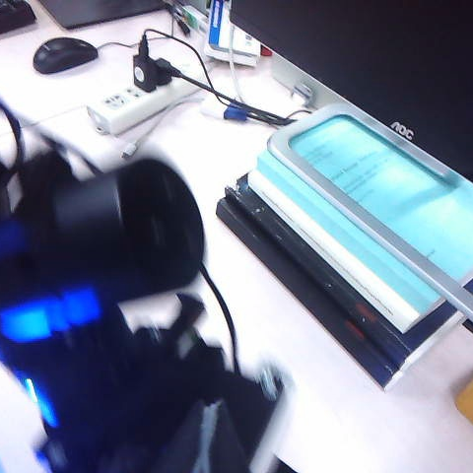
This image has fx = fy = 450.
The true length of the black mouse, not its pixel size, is 10 centimeters.
